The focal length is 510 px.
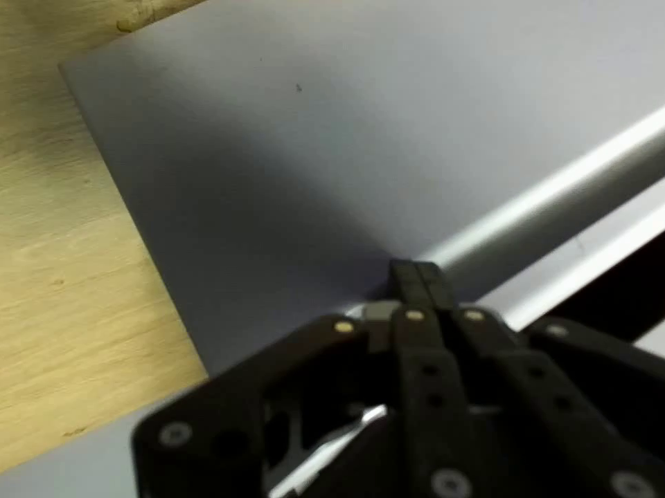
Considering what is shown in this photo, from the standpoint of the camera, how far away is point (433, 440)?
0.266ft

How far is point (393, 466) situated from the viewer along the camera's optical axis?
7.8cm

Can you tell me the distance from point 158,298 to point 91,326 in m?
0.075

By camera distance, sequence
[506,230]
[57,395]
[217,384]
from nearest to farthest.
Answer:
[217,384]
[506,230]
[57,395]

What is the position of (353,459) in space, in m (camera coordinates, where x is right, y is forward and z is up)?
(0.004, 0.087, -0.036)

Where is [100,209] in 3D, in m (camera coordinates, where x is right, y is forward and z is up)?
(-0.213, 0.458, 0.037)

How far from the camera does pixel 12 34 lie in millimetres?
341

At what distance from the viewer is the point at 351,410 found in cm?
12.6

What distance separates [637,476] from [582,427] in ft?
0.037

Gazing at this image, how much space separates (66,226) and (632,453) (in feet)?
1.550

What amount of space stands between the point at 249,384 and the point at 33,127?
0.375 metres

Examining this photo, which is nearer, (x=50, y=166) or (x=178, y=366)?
(x=50, y=166)

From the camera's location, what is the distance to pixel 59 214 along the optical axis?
44.0 cm

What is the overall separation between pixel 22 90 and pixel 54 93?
0.021 m

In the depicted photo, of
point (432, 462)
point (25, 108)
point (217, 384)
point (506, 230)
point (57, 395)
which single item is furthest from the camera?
point (57, 395)

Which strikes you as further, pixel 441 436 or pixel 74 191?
pixel 74 191

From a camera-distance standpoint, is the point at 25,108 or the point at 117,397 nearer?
the point at 25,108

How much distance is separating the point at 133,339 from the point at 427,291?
516mm

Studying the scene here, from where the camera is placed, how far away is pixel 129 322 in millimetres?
564

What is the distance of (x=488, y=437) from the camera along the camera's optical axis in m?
0.092

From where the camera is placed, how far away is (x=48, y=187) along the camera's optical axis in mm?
420

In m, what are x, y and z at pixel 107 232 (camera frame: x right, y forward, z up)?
(-0.214, 0.476, 0.016)

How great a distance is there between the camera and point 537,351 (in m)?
0.109
